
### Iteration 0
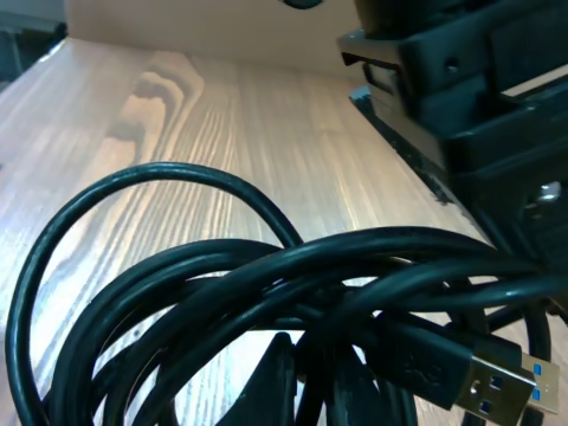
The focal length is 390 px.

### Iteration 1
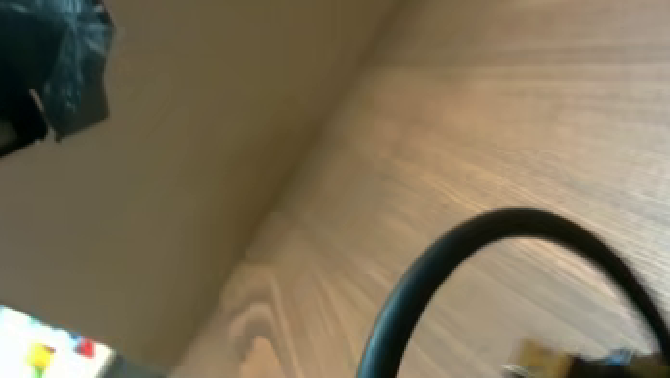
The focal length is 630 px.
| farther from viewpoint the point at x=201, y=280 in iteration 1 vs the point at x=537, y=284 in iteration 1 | point at x=201, y=280 in iteration 1 |
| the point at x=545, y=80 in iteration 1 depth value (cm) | 44.9 |

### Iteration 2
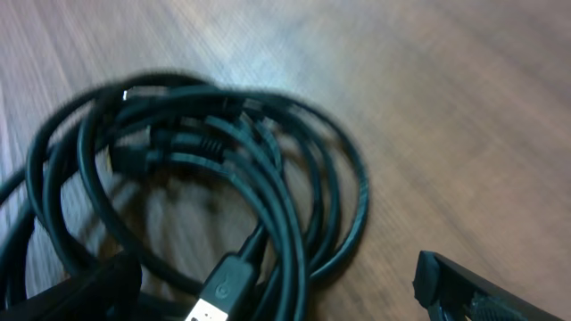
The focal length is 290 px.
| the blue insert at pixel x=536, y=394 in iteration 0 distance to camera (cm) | 8.5 |
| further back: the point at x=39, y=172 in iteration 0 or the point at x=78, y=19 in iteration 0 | point at x=78, y=19 in iteration 0 |

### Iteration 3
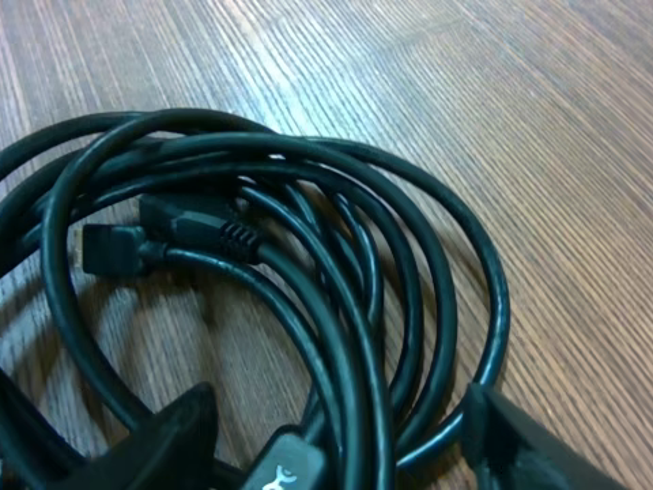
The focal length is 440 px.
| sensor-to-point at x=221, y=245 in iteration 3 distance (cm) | 12.1 |
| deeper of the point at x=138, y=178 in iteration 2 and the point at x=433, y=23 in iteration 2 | point at x=433, y=23 in iteration 2 |
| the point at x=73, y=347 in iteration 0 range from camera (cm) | 10.2 |
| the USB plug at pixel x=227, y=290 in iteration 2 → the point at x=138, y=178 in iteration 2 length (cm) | 8.6 |
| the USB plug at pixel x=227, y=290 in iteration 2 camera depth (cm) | 9.5 |
